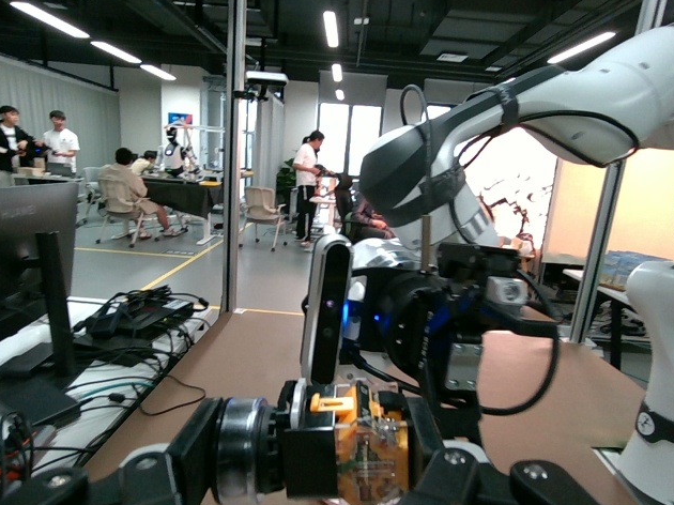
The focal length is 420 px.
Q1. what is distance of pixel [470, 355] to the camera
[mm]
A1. 348 mm

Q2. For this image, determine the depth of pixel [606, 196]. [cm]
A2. 127.6 cm

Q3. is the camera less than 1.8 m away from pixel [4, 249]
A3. yep

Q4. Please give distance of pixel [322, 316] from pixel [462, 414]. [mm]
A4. 191 mm

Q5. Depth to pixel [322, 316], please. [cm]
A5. 24.4 cm

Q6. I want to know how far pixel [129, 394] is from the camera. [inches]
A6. 35.6 in

